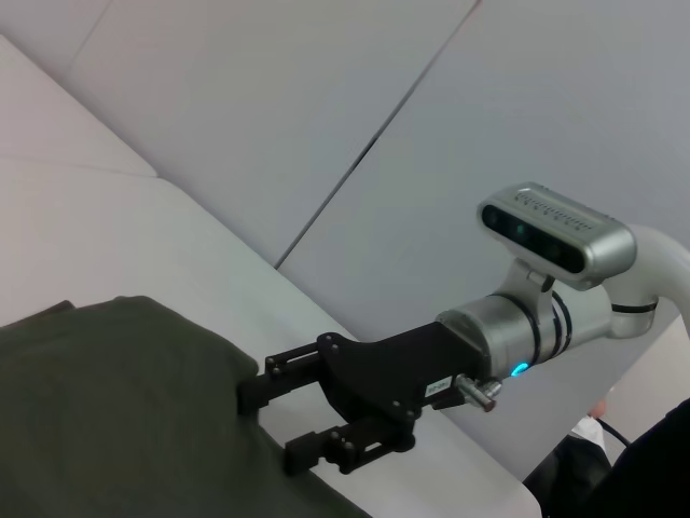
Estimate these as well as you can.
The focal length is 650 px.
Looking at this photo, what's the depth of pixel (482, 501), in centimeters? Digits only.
60.3
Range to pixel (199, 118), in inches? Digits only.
32.3
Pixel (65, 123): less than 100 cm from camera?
Yep
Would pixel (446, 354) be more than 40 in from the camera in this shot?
Nope
